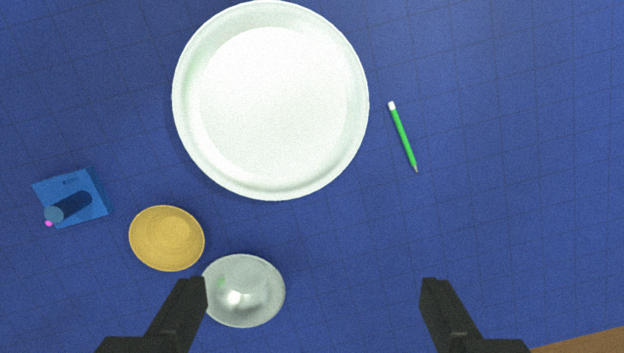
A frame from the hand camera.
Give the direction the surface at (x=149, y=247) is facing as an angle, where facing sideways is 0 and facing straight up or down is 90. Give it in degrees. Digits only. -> 46
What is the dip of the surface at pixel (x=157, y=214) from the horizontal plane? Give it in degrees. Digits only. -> 42
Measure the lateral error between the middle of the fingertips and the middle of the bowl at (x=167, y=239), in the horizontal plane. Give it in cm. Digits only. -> 19.7
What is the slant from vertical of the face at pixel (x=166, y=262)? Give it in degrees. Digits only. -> 41
